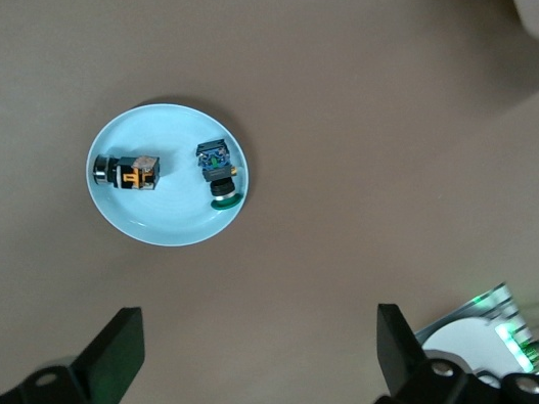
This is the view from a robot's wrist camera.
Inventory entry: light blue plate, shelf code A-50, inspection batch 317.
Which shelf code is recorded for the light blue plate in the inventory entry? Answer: A-50.
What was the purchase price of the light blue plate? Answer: The photo cannot tell.
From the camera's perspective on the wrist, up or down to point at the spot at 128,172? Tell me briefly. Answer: Up from the camera's view.
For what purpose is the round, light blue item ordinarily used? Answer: It is ordinarily used for holding or serving food.
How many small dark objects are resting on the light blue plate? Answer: Two objects.
